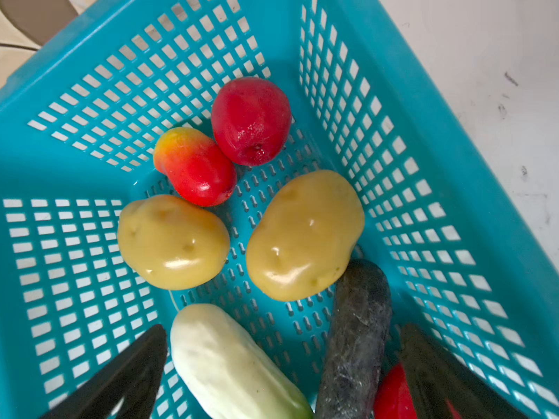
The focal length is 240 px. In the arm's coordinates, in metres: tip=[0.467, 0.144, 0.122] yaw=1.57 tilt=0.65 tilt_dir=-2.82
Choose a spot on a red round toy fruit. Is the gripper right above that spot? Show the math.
Red round toy fruit: at (251, 121)
Going straight down, the gripper lands at: (304, 299)
Error right in the picture ≈ -0.031 m
Error up in the picture ≈ 0.111 m
Picture right, in the arm's axes = (cos(yaw), sin(yaw)) = (cos(1.57), sin(1.57)) = (0.001, 1.000)
Picture up, in the arm's axes = (-sin(yaw), cos(yaw)) = (-1.000, 0.001)
Move = error right × picture right + error up × picture up = -0.031 × (0.001, 1.000) + 0.111 × (-1.000, 0.001) = (-0.111, -0.031) m
New position = tip + move = (0.467, 0.144) + (-0.111, -0.031) = (0.356, 0.113) m
Distance to move = √((-0.111)² + (-0.031)²) = 0.115 m
Lined up (within 0.02 m)? 0.115 ≥ 0.02, so no
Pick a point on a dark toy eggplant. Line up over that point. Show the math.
Dark toy eggplant: at (358, 326)
Going straight down, the gripper lands at: (304, 299)
Error right in the picture ≈ 0.034 m
Error up in the picture ≈ -0.012 m
Picture right, in the arm's axes = (cos(yaw), sin(yaw)) = (cos(1.57), sin(1.57)) = (0.001, 1.000)
Picture up, in the arm's axes = (-sin(yaw), cos(yaw)) = (-1.000, 0.001)
Move = error right × picture right + error up × picture up = 0.034 × (0.001, 1.000) + (-0.012) × (-1.000, 0.001) = (0.012, 0.034) m
New position = tip + move = (0.467, 0.144) + (0.012, 0.034) = (0.479, 0.178) m
Distance to move = √(0.012² + 0.034²) = 0.036 m
Lined up already (within 0.02 m)? 0.036 ≥ 0.02, so no
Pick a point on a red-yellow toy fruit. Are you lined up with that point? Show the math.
Red-yellow toy fruit: at (195, 167)
Going straight down, the gripper lands at: (304, 299)
Error right in the picture ≈ -0.083 m
Error up in the picture ≈ 0.090 m
Picture right, in the arm's axes = (cos(yaw), sin(yaw)) = (cos(1.57), sin(1.57)) = (0.001, 1.000)
Picture up, in the arm's axes = (-sin(yaw), cos(yaw)) = (-1.000, 0.001)
Move = error right × picture right + error up × picture up = -0.083 × (0.001, 1.000) + 0.090 × (-1.000, 0.001) = (-0.090, -0.083) m
New position = tip + move = (0.467, 0.144) + (-0.090, -0.083) = (0.377, 0.061) m
Distance to move = √((-0.090)² + (-0.083)²) = 0.122 m
Lined up (within 0.02 m)? 0.122 ≥ 0.02, so no
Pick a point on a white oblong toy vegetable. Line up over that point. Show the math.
White oblong toy vegetable: at (231, 362)
Going straight down, the gripper lands at: (304, 299)
Error right in the picture ≈ -0.049 m
Error up in the picture ≈ -0.039 m
Picture right, in the arm's axes = (cos(yaw), sin(yaw)) = (cos(1.57), sin(1.57)) = (0.001, 1.000)
Picture up, in the arm's axes = (-sin(yaw), cos(yaw)) = (-1.000, 0.001)
Move = error right × picture right + error up × picture up = -0.049 × (0.001, 1.000) + (-0.039) × (-1.000, 0.001) = (0.039, -0.049) m
New position = tip + move = (0.467, 0.144) + (0.039, -0.049) = (0.506, 0.095) m
Distance to move = √(0.039² + (-0.049)²) = 0.063 m
Lined up already (within 0.02 m)? 0.063 ≥ 0.02, so no
